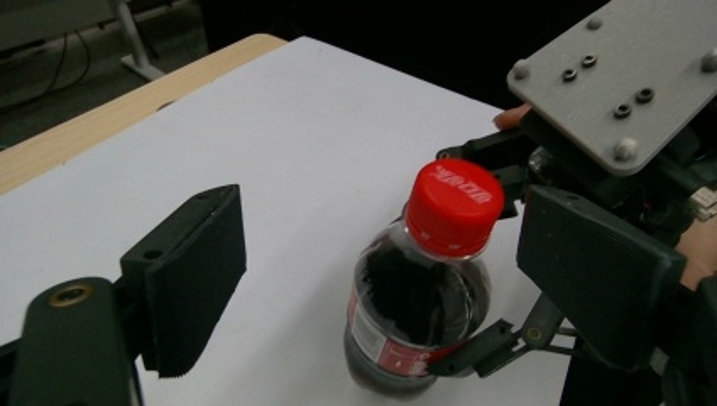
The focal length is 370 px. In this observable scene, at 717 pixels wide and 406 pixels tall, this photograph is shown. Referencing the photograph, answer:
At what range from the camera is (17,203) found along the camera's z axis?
336 millimetres

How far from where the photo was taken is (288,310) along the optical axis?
0.289 meters

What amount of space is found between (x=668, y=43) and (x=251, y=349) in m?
0.281

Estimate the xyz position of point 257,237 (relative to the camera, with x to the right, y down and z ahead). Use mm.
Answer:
(-90, 32, 332)

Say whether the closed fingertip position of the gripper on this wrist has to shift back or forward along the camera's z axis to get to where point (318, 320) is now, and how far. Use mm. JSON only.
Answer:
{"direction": "forward", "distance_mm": 173}

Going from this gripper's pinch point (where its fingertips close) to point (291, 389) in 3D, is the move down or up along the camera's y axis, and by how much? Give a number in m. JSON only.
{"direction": "down", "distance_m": 0.123}

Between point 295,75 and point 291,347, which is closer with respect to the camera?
point 291,347

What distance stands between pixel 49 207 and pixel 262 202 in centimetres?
19.4

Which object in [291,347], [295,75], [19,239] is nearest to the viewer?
[291,347]

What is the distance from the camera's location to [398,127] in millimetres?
455

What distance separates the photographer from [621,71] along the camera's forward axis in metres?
0.115

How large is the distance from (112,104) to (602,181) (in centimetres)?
54.5

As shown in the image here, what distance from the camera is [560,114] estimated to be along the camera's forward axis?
4.64 inches

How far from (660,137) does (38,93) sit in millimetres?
1941

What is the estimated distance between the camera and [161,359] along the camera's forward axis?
69mm

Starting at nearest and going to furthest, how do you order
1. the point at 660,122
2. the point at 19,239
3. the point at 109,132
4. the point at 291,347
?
the point at 660,122
the point at 291,347
the point at 19,239
the point at 109,132

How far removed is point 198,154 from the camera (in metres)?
0.396

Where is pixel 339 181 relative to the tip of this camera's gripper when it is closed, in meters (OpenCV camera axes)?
(-0.029, -0.028, 0.273)

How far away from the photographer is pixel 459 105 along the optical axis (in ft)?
1.633

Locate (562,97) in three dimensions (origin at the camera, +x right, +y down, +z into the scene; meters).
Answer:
(0.068, -0.035, 0.120)

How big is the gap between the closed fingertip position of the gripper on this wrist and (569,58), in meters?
0.083

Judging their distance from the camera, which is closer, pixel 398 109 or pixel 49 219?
pixel 49 219

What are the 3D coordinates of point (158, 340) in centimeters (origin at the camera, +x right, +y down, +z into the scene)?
(-3.7, 2.6, 6.8)

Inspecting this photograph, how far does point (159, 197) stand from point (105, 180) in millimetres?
63

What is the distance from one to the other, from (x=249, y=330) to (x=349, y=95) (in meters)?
0.333

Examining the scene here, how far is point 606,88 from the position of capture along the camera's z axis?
0.115 m
